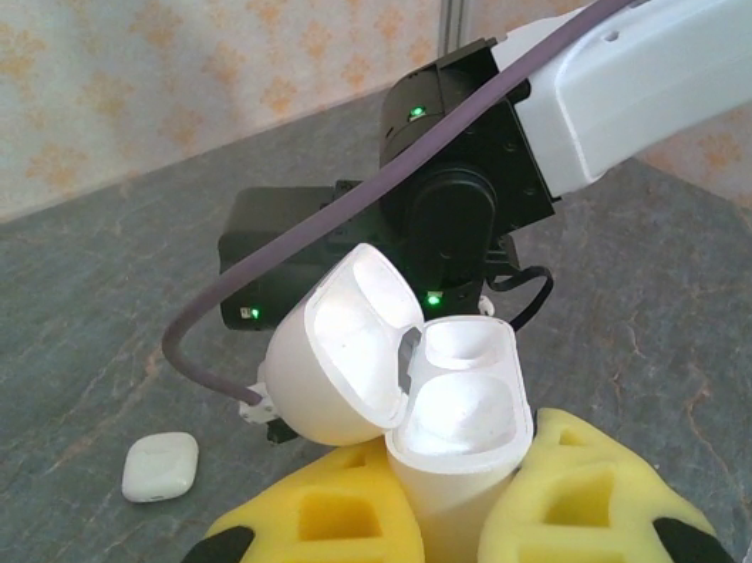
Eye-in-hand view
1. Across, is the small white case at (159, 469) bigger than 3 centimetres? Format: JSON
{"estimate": true}
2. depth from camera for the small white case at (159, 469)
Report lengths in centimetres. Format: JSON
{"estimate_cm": 36.8}
